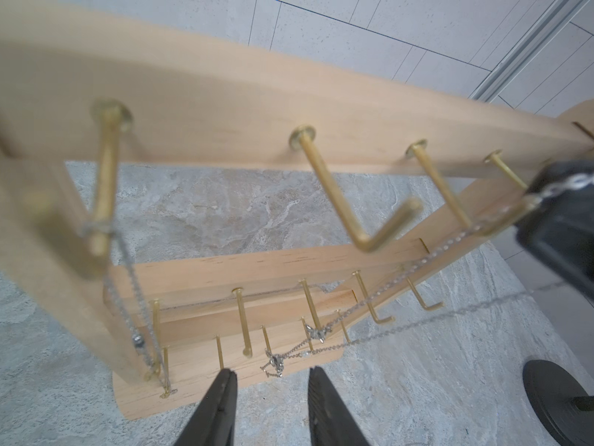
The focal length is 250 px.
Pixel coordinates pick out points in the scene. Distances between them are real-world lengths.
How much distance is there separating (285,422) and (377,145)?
0.273 metres

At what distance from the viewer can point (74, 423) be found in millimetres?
183

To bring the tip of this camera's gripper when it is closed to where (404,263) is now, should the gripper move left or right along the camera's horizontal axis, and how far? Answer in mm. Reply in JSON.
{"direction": "right", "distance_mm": 81}

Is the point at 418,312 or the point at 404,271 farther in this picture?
the point at 418,312

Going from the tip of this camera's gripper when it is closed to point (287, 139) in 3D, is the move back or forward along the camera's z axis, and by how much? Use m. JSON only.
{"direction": "back", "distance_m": 0.034}

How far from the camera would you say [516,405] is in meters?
0.369

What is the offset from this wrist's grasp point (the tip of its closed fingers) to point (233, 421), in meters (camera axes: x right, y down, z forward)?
(-0.014, 0.013, -0.007)

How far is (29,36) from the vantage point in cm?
3.3

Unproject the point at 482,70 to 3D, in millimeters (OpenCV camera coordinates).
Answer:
(397, -307, 597)

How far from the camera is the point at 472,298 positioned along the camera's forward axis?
1.504ft

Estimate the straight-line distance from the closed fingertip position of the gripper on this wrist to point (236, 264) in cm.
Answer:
5.6

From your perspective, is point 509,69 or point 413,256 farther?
point 509,69

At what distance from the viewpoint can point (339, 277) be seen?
0.162m

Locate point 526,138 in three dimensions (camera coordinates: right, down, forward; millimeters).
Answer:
(75, -26, 92)

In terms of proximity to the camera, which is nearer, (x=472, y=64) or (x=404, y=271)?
(x=404, y=271)

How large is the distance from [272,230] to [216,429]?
31.0 centimetres

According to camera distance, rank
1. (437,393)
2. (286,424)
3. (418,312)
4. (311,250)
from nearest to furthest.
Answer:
1. (311,250)
2. (286,424)
3. (437,393)
4. (418,312)

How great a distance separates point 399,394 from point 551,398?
0.249 meters

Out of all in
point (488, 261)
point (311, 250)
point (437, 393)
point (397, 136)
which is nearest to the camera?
point (397, 136)

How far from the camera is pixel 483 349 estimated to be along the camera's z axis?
403 mm

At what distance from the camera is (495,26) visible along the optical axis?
20.59 inches

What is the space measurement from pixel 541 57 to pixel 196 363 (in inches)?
31.25

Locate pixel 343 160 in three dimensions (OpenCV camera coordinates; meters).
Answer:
(0.012, -0.016, 0.070)

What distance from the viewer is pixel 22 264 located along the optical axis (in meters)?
0.058

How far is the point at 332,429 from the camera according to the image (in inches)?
2.43

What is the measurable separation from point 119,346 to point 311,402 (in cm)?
10.3

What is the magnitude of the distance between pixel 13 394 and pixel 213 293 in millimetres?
217
